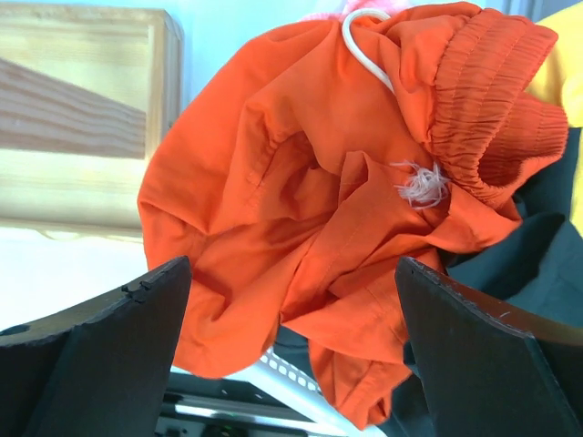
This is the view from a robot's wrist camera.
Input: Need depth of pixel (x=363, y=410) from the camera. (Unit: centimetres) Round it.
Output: Its depth is about 22 cm.
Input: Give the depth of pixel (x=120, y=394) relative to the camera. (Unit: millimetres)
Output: It's about 91 mm away.
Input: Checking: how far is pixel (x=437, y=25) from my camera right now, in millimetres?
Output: The depth is 211 mm.
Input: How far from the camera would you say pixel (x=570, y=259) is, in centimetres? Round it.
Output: 19 cm from the camera.
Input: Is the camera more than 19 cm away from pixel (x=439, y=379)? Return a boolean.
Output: false
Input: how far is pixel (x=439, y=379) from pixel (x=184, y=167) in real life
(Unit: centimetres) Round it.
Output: approx 22 cm
